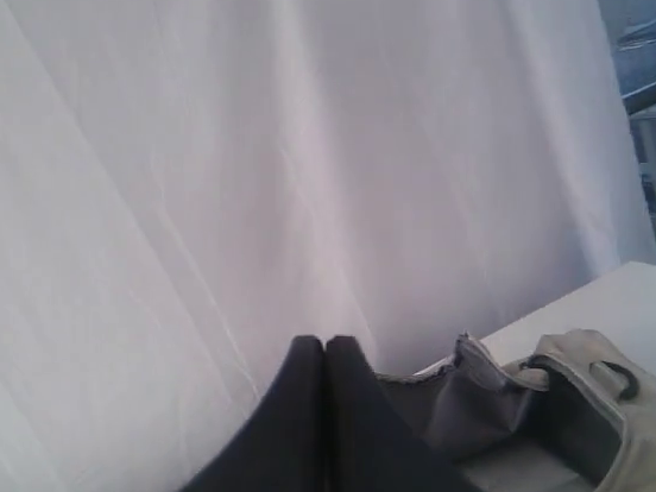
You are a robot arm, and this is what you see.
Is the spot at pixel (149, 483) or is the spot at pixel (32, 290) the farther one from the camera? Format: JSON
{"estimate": "spot at pixel (149, 483)"}
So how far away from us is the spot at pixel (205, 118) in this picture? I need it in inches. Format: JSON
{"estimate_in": 31.9}
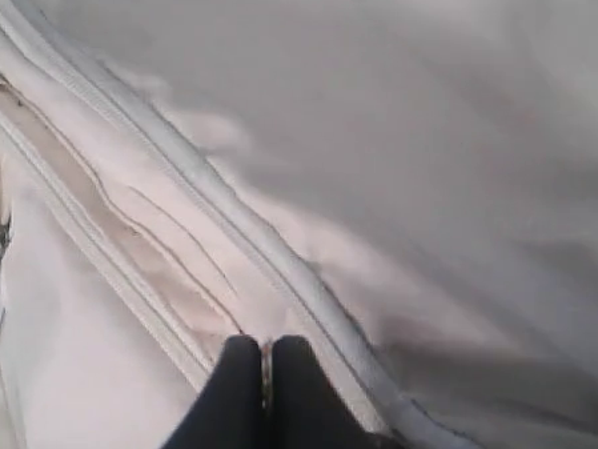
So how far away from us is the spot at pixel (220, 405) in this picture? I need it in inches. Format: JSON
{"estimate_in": 3.6}
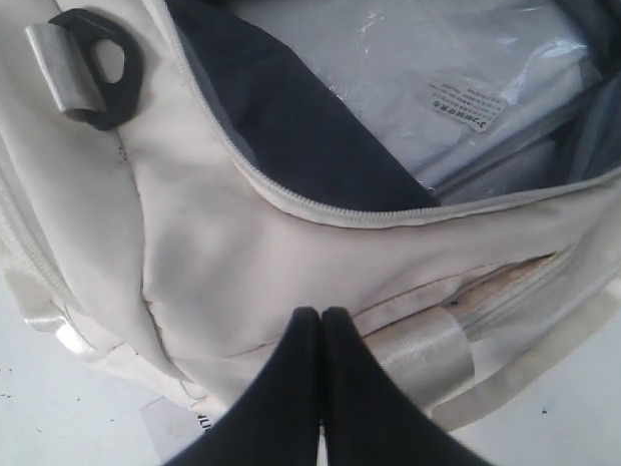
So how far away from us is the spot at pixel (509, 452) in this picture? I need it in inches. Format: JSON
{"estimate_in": 13.1}
